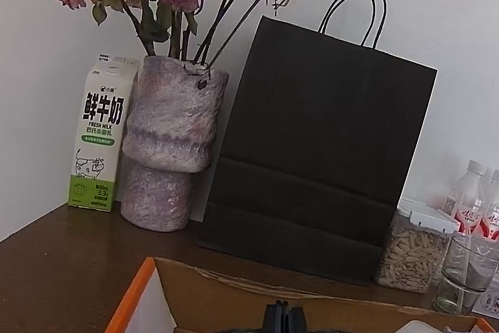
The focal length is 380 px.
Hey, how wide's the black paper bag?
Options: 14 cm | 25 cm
25 cm
